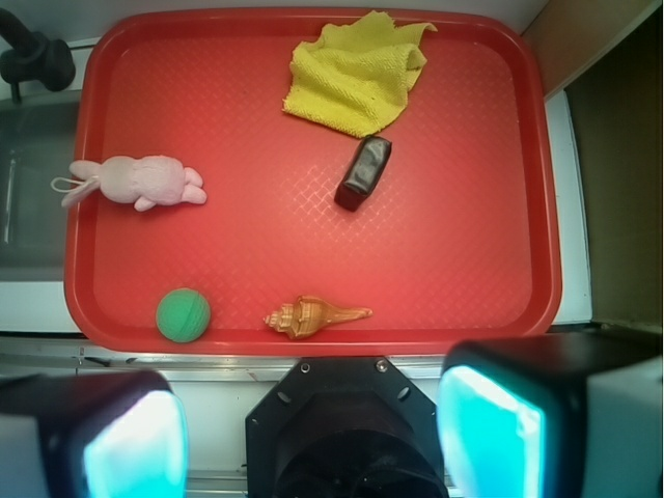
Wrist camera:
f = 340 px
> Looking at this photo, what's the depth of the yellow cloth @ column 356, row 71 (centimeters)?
around 29 cm
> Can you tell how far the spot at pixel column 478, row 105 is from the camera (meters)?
around 0.29 m
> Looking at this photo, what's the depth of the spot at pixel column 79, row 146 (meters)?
around 0.28 m
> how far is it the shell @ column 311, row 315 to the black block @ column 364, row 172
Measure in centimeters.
around 11 cm
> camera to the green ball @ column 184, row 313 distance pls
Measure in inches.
around 10 in
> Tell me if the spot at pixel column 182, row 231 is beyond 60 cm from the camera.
no
